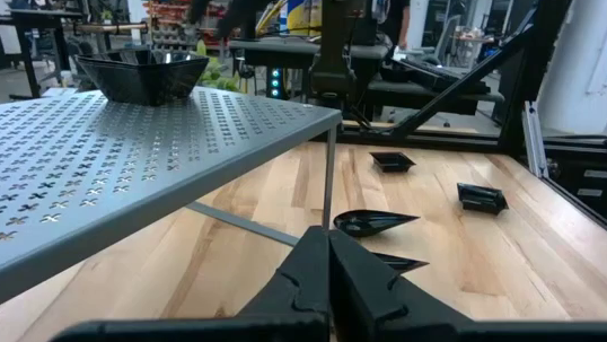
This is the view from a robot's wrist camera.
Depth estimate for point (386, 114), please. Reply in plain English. Point (386, 114) sits about 0.965 m away.
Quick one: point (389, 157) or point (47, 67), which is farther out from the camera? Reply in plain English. My answer is point (47, 67).
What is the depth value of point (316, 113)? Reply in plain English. 0.328 m from the camera.
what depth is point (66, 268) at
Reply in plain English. Roughly 0.136 m from the viewpoint.
